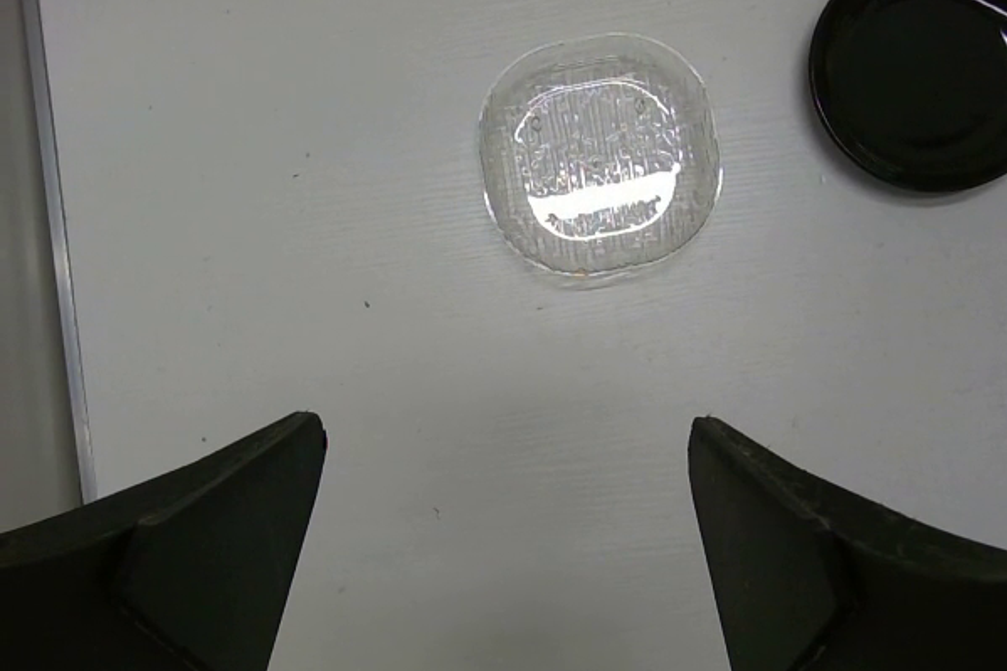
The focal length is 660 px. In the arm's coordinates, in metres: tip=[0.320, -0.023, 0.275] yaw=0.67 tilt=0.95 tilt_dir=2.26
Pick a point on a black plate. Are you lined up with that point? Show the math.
Black plate: at (938, 63)
Spot straight below the gripper: (531, 408)
Error right in the picture ~ 0.248 m
Error up in the picture ~ 0.210 m
Picture right, in the arm's axes = (cos(yaw), sin(yaw)) = (cos(0.67), sin(0.67)) = (0.784, 0.621)
Picture up, in the arm's axes = (-sin(yaw), cos(yaw)) = (-0.621, 0.784)
Move = error right * picture right + error up * picture up = 0.248 * (0.784, 0.621) + 0.210 * (-0.621, 0.784) = (0.064, 0.319) m
New position = tip + move = (0.320, -0.023) + (0.064, 0.319) = (0.384, 0.296) m
Length of the move = sqrt(0.064**2 + 0.319**2) = 0.325 m
Lined up (within 0.02 m)? 0.325 >= 0.02, so no
